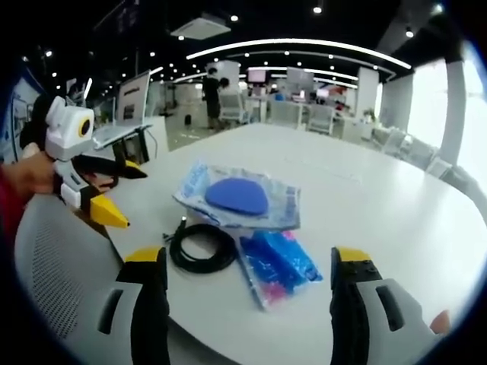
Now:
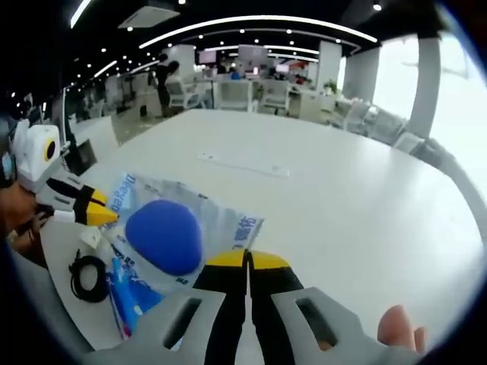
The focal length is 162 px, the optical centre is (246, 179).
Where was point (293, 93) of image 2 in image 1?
[336, 120]
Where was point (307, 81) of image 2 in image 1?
[346, 108]
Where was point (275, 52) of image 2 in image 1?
[317, 76]
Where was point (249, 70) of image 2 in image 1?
[296, 93]
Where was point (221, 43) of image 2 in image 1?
[265, 63]
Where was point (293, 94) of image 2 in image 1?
[336, 120]
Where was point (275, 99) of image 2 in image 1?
[319, 124]
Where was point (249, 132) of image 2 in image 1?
[320, 148]
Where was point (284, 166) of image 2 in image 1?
[355, 175]
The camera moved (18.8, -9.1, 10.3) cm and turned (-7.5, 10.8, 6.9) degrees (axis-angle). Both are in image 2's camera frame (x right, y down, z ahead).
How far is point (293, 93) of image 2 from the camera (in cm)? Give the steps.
Match in image 1: (336, 120)
Lens distortion: too large to triangulate
Depth by eye ≈ 264.3 cm
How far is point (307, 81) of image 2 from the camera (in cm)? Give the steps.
Match in image 1: (346, 108)
Lens distortion: too large to triangulate
Depth by eye ≈ 451.8 cm
